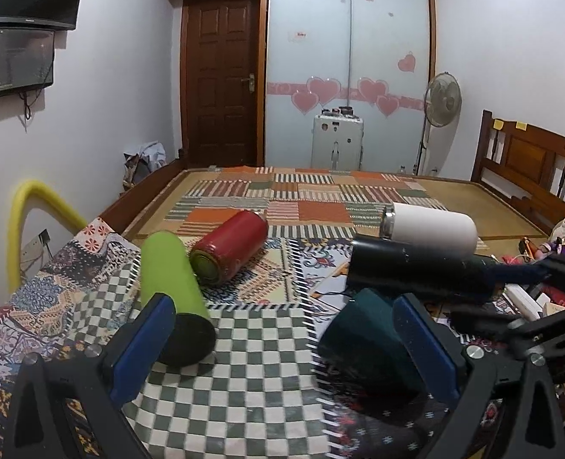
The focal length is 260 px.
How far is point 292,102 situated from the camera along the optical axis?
1987mm

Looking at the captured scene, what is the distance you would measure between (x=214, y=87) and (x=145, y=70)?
838mm

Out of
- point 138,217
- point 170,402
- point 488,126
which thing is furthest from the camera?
point 488,126

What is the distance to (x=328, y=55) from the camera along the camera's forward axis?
5.833ft

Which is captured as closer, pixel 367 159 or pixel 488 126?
pixel 488 126

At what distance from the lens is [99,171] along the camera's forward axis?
135.4 cm

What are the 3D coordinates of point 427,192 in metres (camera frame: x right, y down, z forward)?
(0.748, -0.185, 1.194)

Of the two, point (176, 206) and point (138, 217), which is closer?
point (138, 217)

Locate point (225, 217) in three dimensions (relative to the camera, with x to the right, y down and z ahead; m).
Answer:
(-0.196, -0.041, 0.884)

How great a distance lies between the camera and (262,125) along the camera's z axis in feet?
6.71

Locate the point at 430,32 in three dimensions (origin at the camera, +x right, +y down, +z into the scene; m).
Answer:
(1.340, -1.763, 1.567)

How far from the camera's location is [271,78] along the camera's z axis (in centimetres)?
188.6

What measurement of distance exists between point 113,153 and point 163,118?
100.9 cm

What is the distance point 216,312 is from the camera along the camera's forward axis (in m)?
0.27

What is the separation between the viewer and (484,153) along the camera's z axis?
4.345 ft

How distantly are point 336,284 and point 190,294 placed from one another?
0.18 meters

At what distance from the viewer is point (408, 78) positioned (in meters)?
1.82

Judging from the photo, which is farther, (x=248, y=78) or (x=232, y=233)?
(x=248, y=78)

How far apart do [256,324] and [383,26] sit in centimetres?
243.0

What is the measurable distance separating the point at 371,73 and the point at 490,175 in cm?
126.7

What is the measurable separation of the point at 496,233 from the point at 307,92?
68.66 inches

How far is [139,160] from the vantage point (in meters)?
1.66

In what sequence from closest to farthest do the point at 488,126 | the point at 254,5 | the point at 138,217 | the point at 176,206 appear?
the point at 138,217 < the point at 176,206 < the point at 488,126 < the point at 254,5
